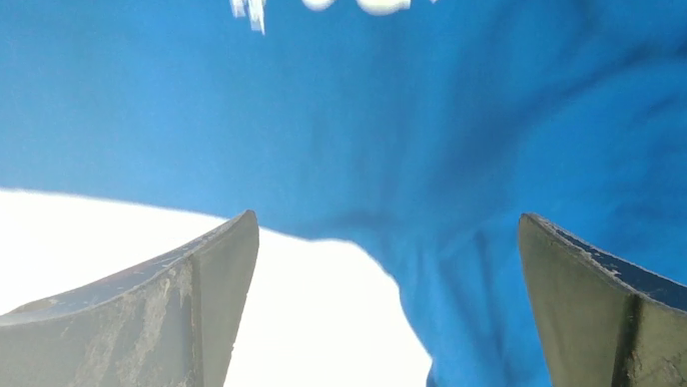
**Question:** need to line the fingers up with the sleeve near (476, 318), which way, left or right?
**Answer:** Easy: right.

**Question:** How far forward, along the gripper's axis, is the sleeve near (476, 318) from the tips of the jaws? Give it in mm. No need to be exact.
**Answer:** Around 10 mm to go.

